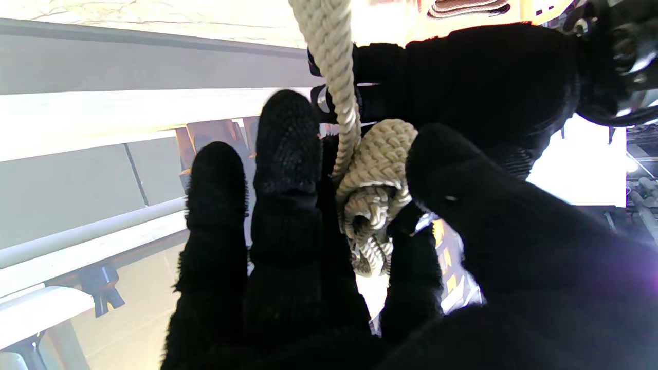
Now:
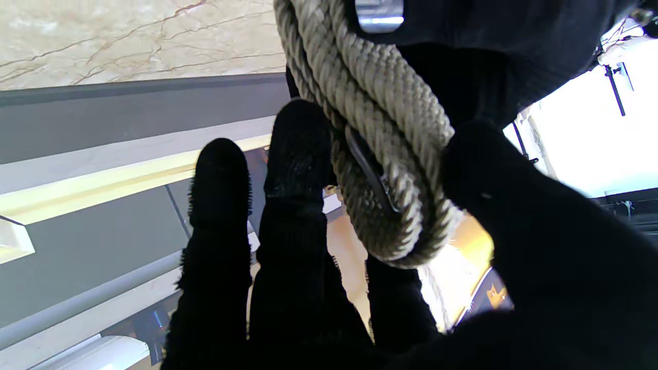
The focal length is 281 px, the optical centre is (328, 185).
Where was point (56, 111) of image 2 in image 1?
[8, 47]
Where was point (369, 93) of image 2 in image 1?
moved
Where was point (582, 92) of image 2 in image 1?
hidden
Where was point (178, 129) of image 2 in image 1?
[143, 87]
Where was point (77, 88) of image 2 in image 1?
[34, 24]
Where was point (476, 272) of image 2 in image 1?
hidden
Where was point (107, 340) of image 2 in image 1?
[51, 290]
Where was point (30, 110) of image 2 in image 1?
out of view
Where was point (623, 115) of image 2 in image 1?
[565, 138]
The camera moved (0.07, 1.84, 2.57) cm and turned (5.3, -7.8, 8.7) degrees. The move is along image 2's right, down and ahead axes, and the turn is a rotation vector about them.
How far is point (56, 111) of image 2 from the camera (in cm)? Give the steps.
In image 1: (8, 47)
Lens distortion: too large to triangulate
Depth by eye ≈ 32.9 cm
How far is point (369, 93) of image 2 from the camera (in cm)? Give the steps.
In image 1: it moved, so can't triangulate
Depth by eye ≈ 9.4 cm
